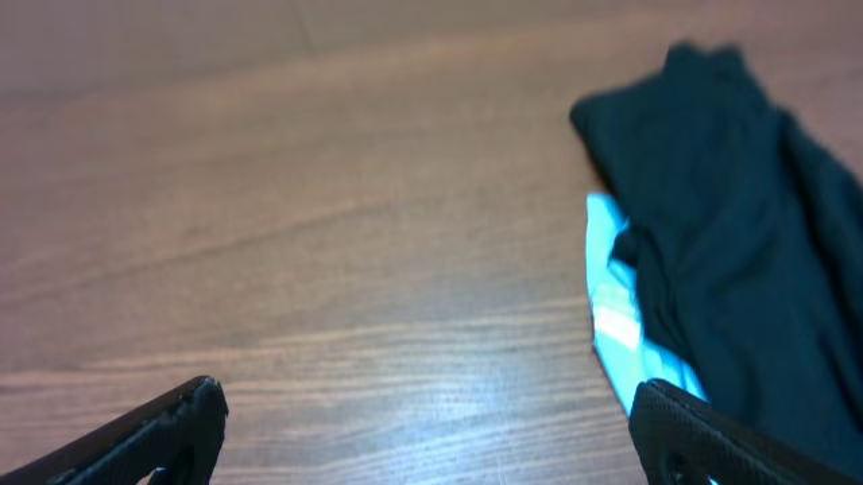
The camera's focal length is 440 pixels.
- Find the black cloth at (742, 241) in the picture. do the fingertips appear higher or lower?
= lower
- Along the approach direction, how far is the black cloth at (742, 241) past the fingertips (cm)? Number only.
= 20
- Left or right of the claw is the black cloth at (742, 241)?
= right
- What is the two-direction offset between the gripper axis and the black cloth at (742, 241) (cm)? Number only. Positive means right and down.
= (21, 5)
